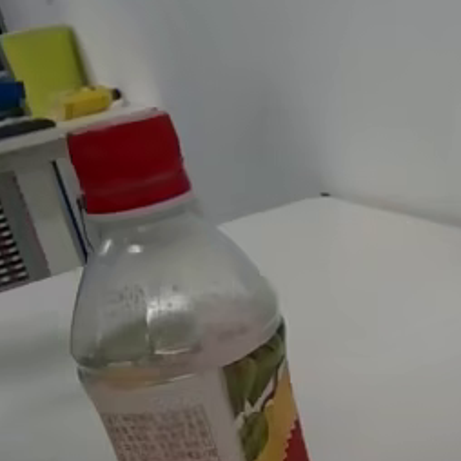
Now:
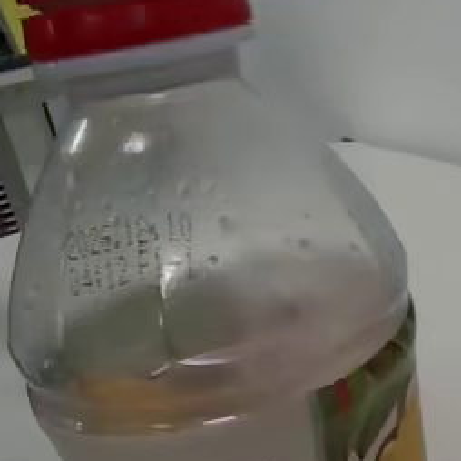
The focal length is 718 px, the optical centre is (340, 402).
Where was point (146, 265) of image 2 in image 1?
[139, 308]
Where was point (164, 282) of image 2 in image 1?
[148, 315]
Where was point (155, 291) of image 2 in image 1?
[143, 320]
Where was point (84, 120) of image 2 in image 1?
[110, 239]
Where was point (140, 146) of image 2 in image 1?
[137, 250]
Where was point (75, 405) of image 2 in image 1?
[104, 376]
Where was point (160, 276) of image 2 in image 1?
[146, 312]
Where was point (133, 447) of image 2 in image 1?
[133, 396]
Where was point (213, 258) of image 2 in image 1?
[170, 304]
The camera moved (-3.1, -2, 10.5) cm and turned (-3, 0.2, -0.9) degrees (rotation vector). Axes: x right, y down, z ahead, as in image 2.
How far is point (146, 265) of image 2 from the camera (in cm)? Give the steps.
Same point in image 1: (139, 308)
Lens distortion: small
Without the rotation = (139, 308) rotated by (3, -0.2, 0.9) degrees = (136, 266)
Shift in x = 136 − 146 = -10 px
Pixels from centre = 136 − 340 = -204 px
Depth = (focal length × move right − pixels from centre × move ahead) / shift = (718 × (-3.1) − (-204) × 10.5) / (-10) = (-2225.8 − (-2142)) / (-10) = -83.8 / (-10) = 8.4 cm
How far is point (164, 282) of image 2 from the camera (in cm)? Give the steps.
Same point in image 1: (148, 315)
Lens distortion: small
Without the rotation = (148, 315) rotated by (3, -0.2, 0.9) degrees = (145, 273)
Shift in x = 145 − 164 = -19 px
Pixels from centre = 145 − 340 = -195 px
Depth = (focal length × move right − pixels from centre × move ahead) / shift = (718 × (-3.1) − (-195) × 10.5) / (-19) = (-2225.8 − (-2047.5)) / (-19) = -178.3 / (-19) = 9.4 cm
